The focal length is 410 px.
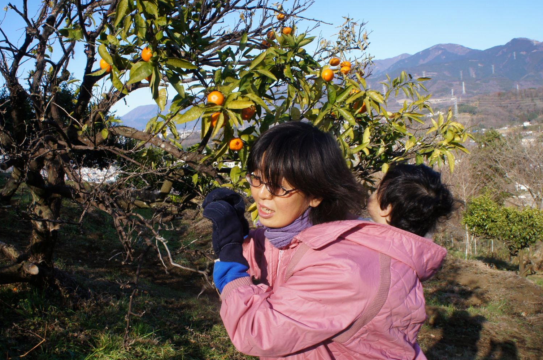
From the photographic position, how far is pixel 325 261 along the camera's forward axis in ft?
3.23

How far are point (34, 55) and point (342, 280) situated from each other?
2832 millimetres

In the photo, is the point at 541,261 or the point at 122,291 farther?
the point at 541,261

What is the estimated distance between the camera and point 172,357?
2.95 metres

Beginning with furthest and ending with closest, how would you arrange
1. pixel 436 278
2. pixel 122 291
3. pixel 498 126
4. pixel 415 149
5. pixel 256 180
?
pixel 498 126 → pixel 436 278 → pixel 122 291 → pixel 415 149 → pixel 256 180

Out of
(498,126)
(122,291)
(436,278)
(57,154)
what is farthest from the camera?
(498,126)

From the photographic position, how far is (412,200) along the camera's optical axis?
1347 mm

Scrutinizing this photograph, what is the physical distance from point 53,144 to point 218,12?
185 cm

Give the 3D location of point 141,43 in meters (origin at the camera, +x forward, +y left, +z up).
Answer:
(1.63, 0.52, 0.54)

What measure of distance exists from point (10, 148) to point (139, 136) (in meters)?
1.10

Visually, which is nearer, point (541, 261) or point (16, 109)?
point (16, 109)

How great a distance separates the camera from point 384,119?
7.60ft

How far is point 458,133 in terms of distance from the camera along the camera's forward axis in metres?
2.06

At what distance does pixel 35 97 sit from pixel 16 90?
129 millimetres

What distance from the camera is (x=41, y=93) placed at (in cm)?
289

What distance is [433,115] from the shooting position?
213 centimetres

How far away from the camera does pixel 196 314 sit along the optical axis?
13.8ft

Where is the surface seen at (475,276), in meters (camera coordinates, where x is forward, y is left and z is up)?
(9.04, -4.53, -2.16)

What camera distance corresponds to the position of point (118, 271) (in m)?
5.22

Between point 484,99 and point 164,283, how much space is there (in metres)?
68.7

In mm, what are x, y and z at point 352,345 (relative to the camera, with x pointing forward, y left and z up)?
(1028, -206, -422)

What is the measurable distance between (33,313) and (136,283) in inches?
53.7

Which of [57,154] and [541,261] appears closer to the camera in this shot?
[57,154]
